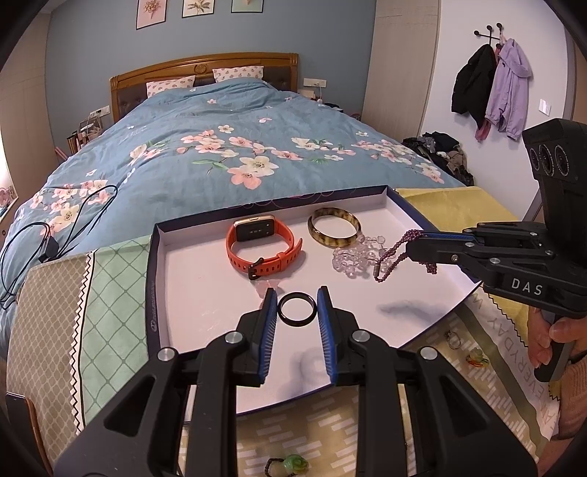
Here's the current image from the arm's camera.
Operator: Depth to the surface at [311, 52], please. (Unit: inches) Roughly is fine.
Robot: 67 in
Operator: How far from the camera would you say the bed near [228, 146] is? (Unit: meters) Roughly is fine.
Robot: 0.57 m
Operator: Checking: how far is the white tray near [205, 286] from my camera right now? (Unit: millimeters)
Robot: 186 mm
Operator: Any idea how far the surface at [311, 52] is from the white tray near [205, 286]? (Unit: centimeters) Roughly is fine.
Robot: 242 cm
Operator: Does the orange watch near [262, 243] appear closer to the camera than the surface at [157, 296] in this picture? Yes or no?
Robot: no
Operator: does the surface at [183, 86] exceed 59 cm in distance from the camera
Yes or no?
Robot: yes
